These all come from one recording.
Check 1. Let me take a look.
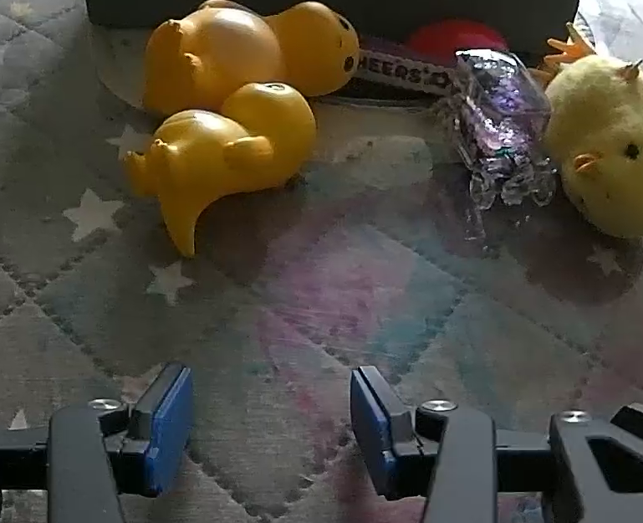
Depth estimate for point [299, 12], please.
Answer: Around 24.9 centimeters.
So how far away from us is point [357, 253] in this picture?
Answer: It's about 21.8 centimeters away.
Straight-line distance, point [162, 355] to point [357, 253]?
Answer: Roughly 7.7 centimeters.
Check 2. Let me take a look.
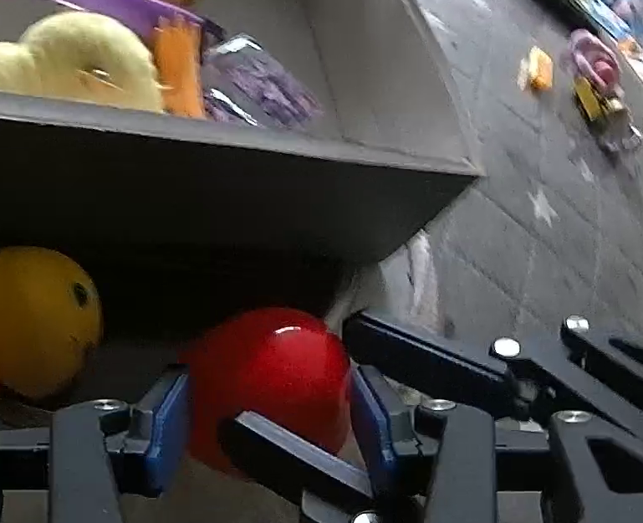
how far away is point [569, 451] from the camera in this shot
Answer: Point [569, 451] sits about 8.6 centimeters away.
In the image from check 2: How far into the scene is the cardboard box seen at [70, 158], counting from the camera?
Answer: 15.3 centimeters from the camera.
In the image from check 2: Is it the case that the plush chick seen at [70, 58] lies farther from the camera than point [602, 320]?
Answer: Nope
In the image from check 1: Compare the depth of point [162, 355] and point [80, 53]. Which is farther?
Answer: Point [80, 53].
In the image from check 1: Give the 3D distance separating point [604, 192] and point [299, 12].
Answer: ~14.4 centimeters
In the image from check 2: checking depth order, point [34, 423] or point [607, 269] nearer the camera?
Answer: Looks like point [34, 423].
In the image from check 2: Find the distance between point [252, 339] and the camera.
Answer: Roughly 17.0 centimeters.
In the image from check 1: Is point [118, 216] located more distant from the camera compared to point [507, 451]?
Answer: Yep
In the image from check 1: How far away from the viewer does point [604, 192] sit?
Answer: 21.4 centimeters from the camera.
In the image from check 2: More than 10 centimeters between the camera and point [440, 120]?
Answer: Yep
